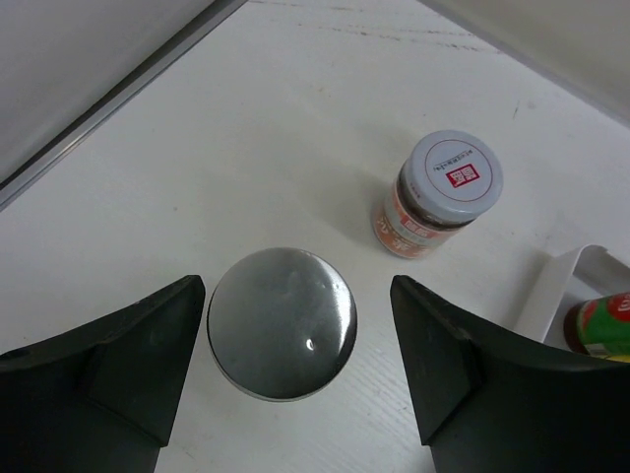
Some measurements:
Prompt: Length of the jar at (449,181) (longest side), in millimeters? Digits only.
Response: 104

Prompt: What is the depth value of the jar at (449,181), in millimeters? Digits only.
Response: 237

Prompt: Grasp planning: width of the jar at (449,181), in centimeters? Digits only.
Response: 5.9

